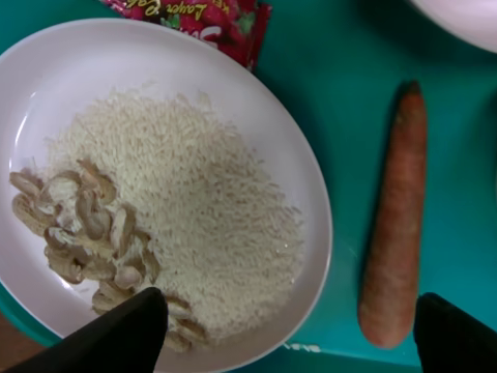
How far should the fingers shift up or down, in the wrist frame, to be in line with the teal tray @ (349, 47)?
1) 6cm up 2) 6cm down
1

Find: distance between gripper tips and the large plate @ (91, 56).
1) 7cm 2) 3cm 3) 14cm
3

How far forward until the jaws are level with the teal tray @ (349, 47)?
1) 4cm 2) 9cm
2

